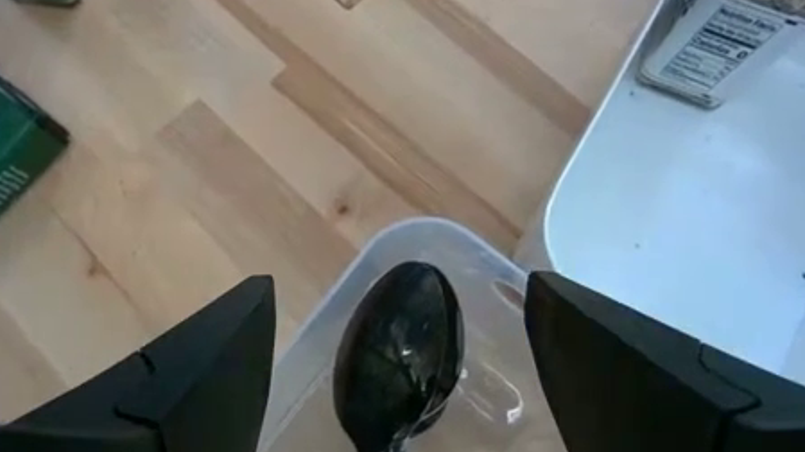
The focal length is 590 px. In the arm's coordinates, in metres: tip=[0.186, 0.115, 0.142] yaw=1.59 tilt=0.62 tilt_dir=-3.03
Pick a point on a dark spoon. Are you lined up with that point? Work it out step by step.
Dark spoon: pixel (402, 343)
Where the gripper would land if it went straight down: (408, 331)
Offset right in the image ≈ -0.002 m
Offset up in the image ≈ -0.004 m
Image right, in the arm's axes = (cos(yaw), sin(yaw)) = (cos(1.59), sin(1.59)) = (-0.019, 1.000)
Image up, in the arm's axes = (-sin(yaw), cos(yaw)) = (-1.000, -0.019)
Move = offset right × image right + offset up × image up = -0.002 × (-0.019, 1.000) + (-0.004) × (-1.000, -0.019) = (0.004, -0.002) m
Target = tip + move = (0.186, 0.115) + (0.004, -0.002) = (0.190, 0.113) m
Length of the move = √(0.004² + (-0.002)²) = 0.004 m
Lined up (within 0.02 m)? 0.004 < 0.02, so yes
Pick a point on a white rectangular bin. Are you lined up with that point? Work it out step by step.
White rectangular bin: pixel (737, 216)
Where the gripper would land if it went straight down: (408, 331)
Offset right in the image ≈ 0.155 m
Offset up in the image ≈ 0.055 m
Image right, in the arm's axes = (cos(yaw), sin(yaw)) = (cos(1.59), sin(1.59)) = (-0.019, 1.000)
Image up, in the arm's axes = (-sin(yaw), cos(yaw)) = (-1.000, -0.019)
Move = offset right × image right + offset up × image up = 0.155 × (-0.019, 1.000) + 0.055 × (-1.000, -0.019) = (-0.058, 0.154) m
Target = tip + move = (0.186, 0.115) + (-0.058, 0.154) = (0.128, 0.269) m
Length of the move = √((-0.058)² + 0.154²) = 0.165 m
Lined up (within 0.02 m)? 0.165 ≥ 0.02, so no
